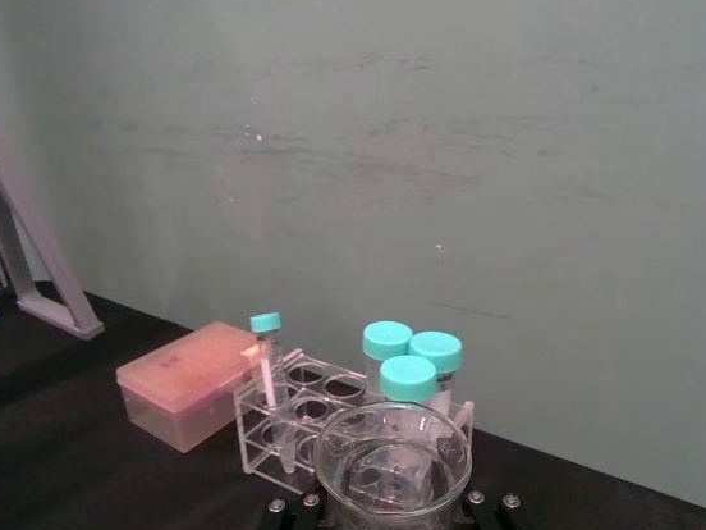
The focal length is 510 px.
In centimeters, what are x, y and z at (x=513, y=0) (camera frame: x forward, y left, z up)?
(56.0, -17.7, 29.1)

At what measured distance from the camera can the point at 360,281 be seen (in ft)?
2.625

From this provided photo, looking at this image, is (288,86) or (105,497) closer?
(105,497)

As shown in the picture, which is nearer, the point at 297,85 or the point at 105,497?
the point at 105,497

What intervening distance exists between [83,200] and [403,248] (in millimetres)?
841

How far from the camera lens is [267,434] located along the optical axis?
386 millimetres

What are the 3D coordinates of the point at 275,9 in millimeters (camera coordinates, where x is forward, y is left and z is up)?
(728, 111, 366)

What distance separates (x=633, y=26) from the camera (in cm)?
50.9

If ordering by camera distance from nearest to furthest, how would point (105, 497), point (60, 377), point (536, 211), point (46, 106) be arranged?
1. point (105, 497)
2. point (60, 377)
3. point (536, 211)
4. point (46, 106)

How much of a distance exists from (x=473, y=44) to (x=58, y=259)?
542mm

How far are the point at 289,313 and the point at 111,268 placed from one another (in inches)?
21.88

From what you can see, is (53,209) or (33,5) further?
(53,209)

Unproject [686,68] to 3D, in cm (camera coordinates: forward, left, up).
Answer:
(49.6, -32.7, 19.3)

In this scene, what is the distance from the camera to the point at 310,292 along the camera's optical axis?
870mm

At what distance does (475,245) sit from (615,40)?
0.278m

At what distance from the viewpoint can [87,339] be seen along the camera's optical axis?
591mm

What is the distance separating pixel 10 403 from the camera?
18.76 inches

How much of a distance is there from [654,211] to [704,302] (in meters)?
0.115

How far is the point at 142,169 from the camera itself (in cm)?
101.5

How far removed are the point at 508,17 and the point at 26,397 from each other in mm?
646

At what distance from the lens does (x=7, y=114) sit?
1248 millimetres

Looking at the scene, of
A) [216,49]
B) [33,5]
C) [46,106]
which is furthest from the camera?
[46,106]

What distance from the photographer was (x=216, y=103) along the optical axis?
0.847 metres
